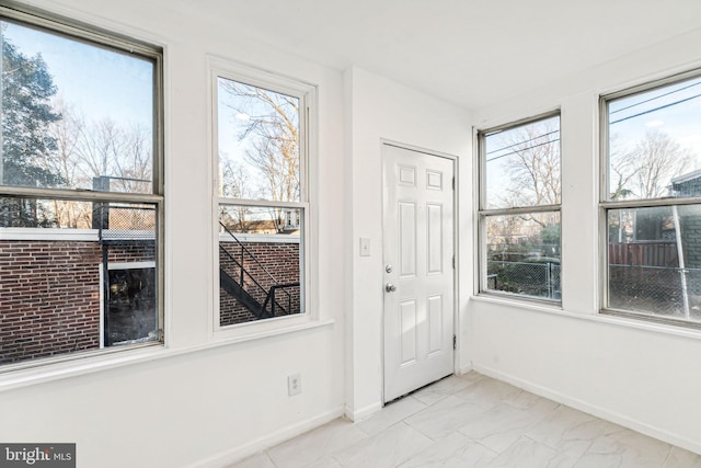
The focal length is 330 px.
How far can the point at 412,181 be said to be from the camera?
269cm

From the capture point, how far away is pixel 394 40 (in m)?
2.01

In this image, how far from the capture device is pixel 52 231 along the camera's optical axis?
59.1 inches

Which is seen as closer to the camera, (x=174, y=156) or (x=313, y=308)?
(x=174, y=156)

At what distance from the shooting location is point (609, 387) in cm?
229

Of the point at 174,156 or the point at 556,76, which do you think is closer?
the point at 174,156

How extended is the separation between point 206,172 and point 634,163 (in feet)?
9.30

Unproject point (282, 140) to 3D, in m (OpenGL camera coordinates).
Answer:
(-0.46, 0.62, -2.19)

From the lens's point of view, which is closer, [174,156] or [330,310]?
[174,156]

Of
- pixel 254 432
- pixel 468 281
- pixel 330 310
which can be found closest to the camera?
pixel 254 432

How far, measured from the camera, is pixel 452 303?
119 inches

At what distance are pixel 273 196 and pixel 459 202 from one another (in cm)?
176

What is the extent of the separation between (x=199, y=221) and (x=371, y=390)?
66.2 inches

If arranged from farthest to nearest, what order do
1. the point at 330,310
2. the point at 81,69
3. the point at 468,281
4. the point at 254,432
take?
1. the point at 468,281
2. the point at 330,310
3. the point at 254,432
4. the point at 81,69

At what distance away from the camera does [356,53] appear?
216 cm

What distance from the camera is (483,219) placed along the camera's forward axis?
3180 millimetres

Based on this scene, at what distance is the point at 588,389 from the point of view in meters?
2.39

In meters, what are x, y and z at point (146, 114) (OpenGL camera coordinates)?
(-1.09, 0.64, -1.75)

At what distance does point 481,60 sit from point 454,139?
78 centimetres

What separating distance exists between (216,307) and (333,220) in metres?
0.95

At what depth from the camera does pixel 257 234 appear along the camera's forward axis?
6.86 feet

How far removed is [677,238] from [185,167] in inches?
120

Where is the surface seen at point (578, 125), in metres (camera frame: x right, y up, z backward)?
(1.71, 0.81, -2.45)
